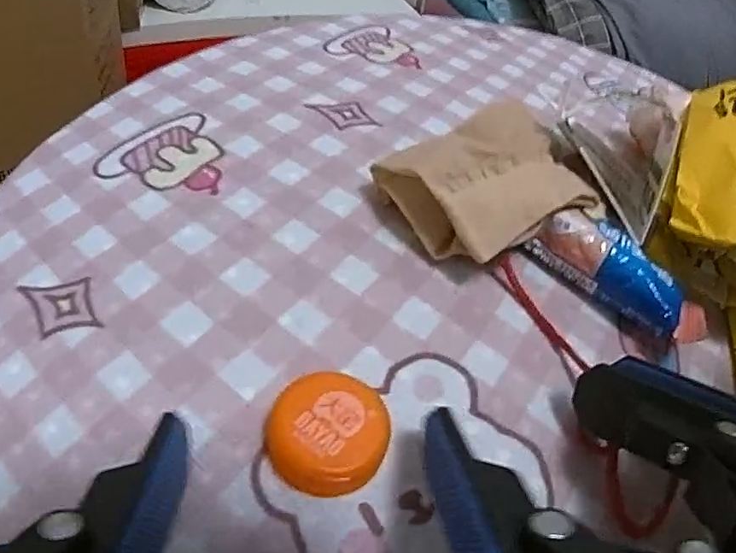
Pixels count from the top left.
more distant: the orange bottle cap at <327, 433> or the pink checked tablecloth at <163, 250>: the pink checked tablecloth
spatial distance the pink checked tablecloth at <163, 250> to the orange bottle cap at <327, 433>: 8.4 cm
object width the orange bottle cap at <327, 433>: 2.9 cm
